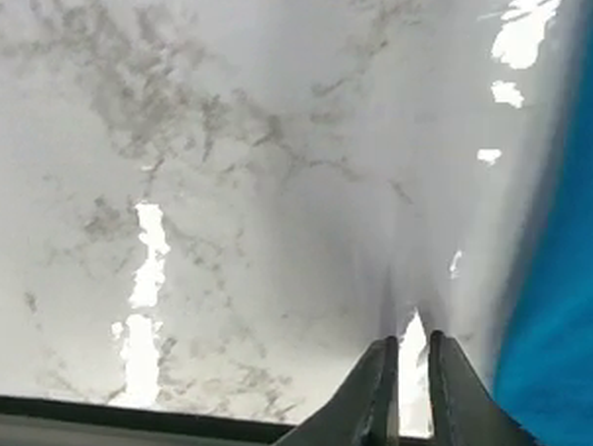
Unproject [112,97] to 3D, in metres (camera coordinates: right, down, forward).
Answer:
(-0.027, -0.019, 0.122)

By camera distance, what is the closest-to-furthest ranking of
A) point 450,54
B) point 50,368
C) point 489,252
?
point 450,54
point 489,252
point 50,368

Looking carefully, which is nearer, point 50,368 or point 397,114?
point 397,114

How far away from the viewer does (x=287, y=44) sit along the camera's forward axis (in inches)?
4.49

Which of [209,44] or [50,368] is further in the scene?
[50,368]

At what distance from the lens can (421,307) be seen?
0.144 m

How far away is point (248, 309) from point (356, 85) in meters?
0.050

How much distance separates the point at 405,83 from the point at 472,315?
5.1cm

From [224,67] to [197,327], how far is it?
54 mm

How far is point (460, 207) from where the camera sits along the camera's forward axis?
5.10 inches

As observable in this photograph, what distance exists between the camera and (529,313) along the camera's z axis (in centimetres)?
14.1

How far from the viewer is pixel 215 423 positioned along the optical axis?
0.168 meters

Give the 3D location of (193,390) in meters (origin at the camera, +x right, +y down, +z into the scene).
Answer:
(-0.021, 0.034, 0.161)

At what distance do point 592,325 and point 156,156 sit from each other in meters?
0.085

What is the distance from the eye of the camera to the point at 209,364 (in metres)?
0.157

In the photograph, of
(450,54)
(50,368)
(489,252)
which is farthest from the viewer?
(50,368)

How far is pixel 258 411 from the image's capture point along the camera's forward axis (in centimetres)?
16.5

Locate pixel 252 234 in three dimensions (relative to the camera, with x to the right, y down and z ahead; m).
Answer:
(-0.007, 0.002, 0.136)

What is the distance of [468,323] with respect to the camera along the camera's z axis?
0.479 feet

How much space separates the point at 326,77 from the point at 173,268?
47mm

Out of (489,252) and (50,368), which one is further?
(50,368)

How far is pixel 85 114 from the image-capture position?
124mm

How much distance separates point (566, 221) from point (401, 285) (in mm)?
32
